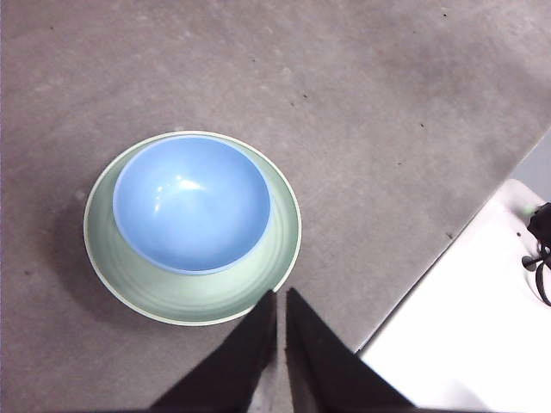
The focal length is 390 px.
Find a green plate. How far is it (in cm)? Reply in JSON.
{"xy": [165, 296], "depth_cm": 35.4}
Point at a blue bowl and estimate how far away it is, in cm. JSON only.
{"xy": [192, 195], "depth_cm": 39.0}
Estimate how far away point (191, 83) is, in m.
0.470
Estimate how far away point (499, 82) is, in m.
0.609
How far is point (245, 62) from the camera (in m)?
0.504
